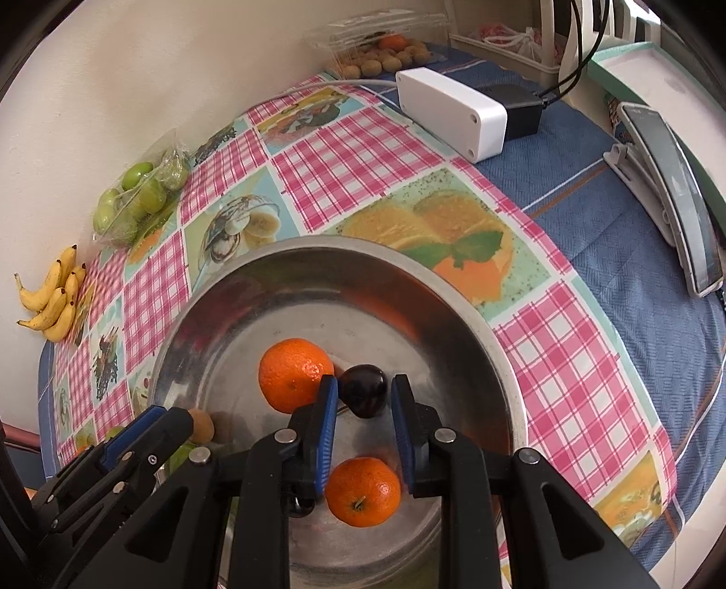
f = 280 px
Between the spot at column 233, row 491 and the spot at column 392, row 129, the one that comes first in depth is the spot at column 233, row 491.
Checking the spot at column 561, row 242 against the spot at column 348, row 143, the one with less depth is the spot at column 561, row 242.
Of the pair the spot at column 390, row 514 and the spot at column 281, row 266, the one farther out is the spot at column 281, row 266.
